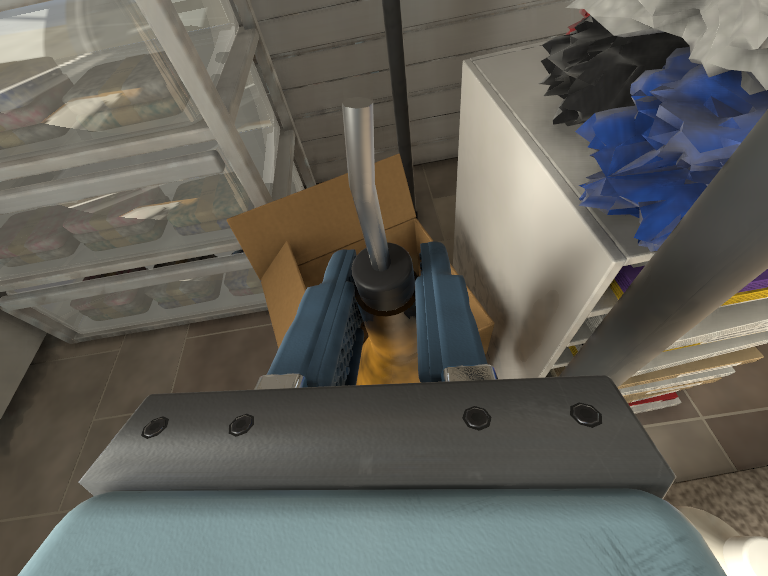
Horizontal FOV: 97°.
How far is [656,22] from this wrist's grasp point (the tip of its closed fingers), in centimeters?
19.3

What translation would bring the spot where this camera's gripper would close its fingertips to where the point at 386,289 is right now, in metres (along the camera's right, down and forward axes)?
(-0.002, 0.007, -0.039)

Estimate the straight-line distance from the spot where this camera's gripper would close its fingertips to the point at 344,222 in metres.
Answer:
0.371

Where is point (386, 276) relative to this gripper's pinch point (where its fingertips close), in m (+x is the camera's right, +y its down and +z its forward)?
(-0.002, 0.003, -0.037)

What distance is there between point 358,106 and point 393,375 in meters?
0.124

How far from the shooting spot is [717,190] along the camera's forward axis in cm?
10.2

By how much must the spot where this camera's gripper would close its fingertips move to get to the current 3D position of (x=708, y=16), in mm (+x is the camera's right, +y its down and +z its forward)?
(146, -118, 2)

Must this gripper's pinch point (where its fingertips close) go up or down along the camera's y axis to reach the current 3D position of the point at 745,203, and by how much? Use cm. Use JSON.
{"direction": "up", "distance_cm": 1.7}

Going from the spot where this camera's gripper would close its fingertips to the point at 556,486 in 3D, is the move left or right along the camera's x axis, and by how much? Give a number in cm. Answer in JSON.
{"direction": "right", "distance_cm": 2.2}

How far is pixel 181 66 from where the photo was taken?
14.70 inches

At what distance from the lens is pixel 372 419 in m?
0.061

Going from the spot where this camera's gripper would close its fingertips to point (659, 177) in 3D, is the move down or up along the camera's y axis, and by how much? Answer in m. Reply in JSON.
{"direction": "up", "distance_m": 0.055}

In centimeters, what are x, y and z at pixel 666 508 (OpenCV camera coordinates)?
(3.7, 2.9, 4.4)

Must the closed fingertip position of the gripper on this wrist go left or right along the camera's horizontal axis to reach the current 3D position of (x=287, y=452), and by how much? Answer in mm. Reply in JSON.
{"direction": "left", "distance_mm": 20}

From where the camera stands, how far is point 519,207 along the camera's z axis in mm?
347

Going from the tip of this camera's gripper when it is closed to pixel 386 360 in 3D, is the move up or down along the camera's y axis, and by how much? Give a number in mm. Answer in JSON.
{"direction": "down", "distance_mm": 41}

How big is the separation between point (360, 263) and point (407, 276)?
0.018m

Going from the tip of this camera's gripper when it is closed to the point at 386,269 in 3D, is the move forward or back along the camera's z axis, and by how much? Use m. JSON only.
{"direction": "back", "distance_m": 0.035}

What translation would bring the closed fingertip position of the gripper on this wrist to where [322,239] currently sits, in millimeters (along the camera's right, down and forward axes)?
(-95, -66, 355)
